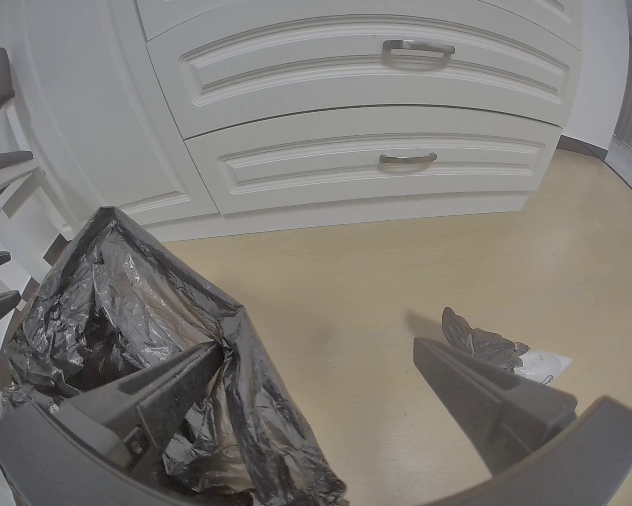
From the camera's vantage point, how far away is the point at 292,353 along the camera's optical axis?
0.320m

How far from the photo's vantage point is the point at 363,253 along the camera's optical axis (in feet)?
1.405

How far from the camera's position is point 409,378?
0.881ft

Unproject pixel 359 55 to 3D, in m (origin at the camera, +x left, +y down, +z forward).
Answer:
(-0.061, -0.271, 0.212)

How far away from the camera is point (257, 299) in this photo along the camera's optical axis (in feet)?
1.279

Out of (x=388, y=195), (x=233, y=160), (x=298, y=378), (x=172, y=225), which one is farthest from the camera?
(x=172, y=225)

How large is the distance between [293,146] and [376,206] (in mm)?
222

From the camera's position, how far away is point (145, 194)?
15.26 inches

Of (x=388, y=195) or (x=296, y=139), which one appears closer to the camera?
(x=296, y=139)

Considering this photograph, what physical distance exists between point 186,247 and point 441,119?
25.50 inches

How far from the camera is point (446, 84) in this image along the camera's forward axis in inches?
9.01

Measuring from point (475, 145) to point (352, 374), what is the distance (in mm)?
460

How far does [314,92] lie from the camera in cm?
25.7

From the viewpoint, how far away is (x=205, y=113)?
270mm

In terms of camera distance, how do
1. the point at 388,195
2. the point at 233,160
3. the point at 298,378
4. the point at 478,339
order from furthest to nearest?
the point at 388,195 → the point at 233,160 → the point at 298,378 → the point at 478,339

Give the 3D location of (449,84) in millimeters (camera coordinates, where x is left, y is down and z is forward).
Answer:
(-210, -258, 229)

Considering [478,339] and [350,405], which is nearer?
[478,339]

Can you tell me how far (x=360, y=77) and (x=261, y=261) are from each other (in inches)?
15.36

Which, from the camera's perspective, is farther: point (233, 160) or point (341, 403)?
point (233, 160)

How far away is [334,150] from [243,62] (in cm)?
20.4

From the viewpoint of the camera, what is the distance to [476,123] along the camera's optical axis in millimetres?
272

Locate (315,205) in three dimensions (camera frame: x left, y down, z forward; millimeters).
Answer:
(1, -102, 440)
